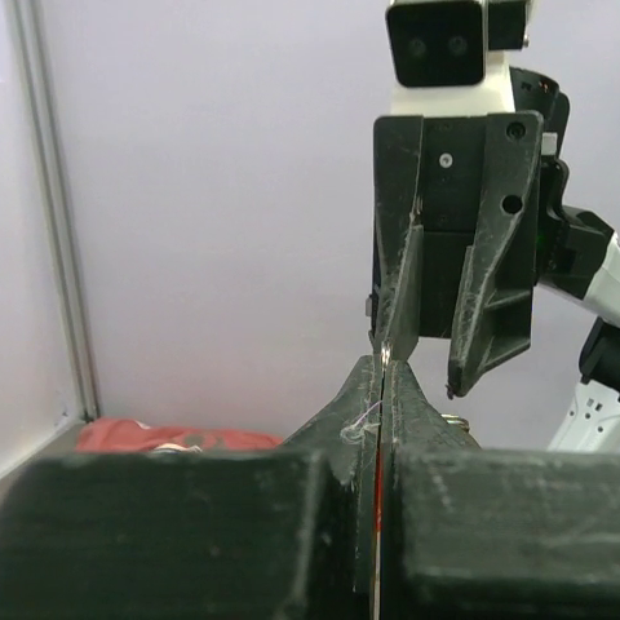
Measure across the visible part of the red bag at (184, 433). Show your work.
Real size ≈ 29.9 cm
Edges: (79, 435), (258, 433)
Size in the image = √((258 − 79)² + (435 − 433)²) = 179 px
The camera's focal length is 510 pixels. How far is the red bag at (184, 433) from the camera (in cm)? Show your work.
Distance from the camera = focal length × real size / size in the image = 510 × 29.9 / 179 = 85.2 cm
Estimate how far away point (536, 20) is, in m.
0.64
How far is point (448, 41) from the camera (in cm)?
21.8
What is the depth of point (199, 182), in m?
0.78
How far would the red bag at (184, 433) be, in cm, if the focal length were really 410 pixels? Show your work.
Distance from the camera = focal length × real size / size in the image = 410 × 29.9 / 179 = 68.5 cm
